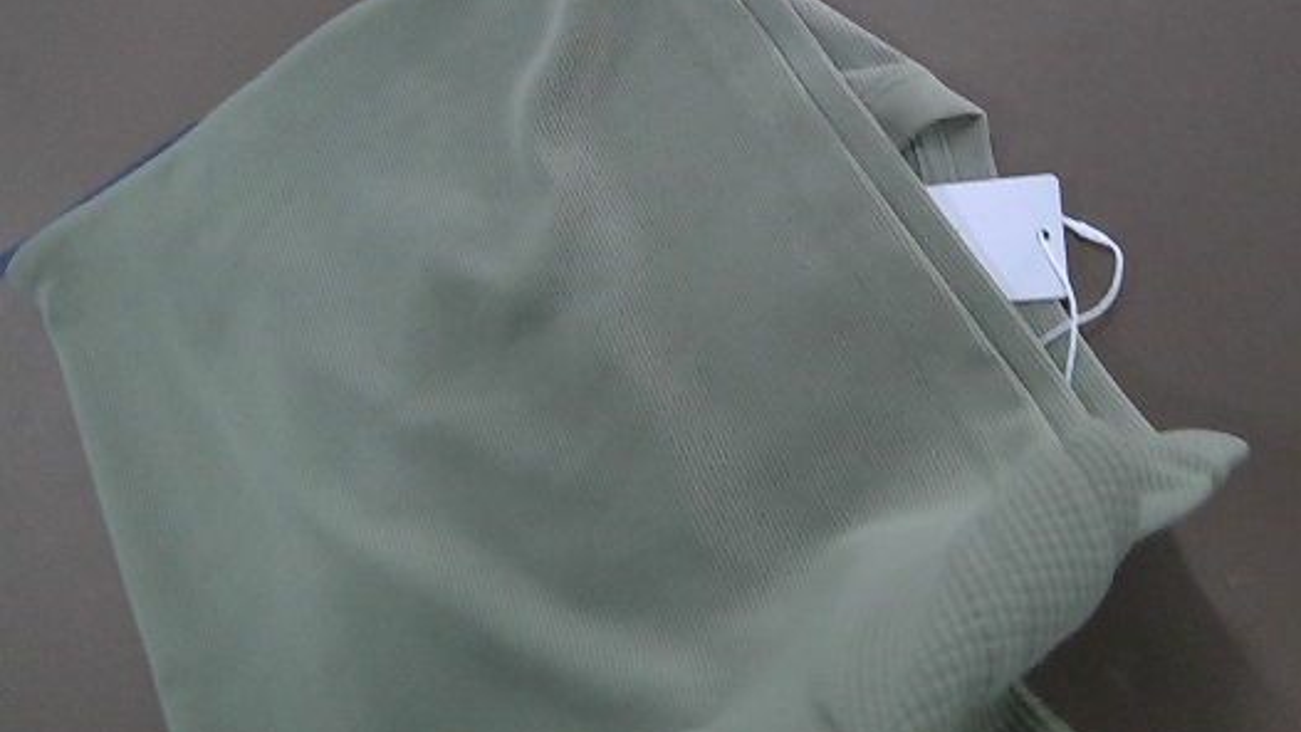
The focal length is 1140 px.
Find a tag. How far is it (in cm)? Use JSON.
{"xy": [998, 213], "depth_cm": 37.1}
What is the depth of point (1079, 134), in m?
0.372
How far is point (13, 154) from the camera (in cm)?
49.8
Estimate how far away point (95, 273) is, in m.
0.465
